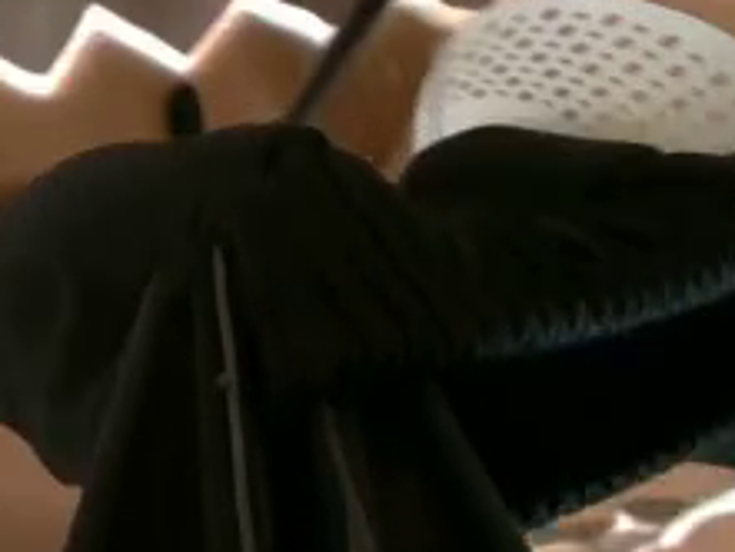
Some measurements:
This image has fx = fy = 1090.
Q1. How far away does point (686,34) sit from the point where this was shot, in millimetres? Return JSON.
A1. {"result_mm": 1261}

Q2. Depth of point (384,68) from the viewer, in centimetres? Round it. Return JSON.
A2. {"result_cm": 150}

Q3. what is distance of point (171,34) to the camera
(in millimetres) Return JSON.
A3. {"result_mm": 1353}

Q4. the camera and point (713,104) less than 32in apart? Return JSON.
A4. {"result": false}

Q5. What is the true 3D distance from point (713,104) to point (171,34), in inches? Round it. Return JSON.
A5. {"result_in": 25}

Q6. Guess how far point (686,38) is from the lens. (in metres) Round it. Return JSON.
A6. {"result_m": 1.27}

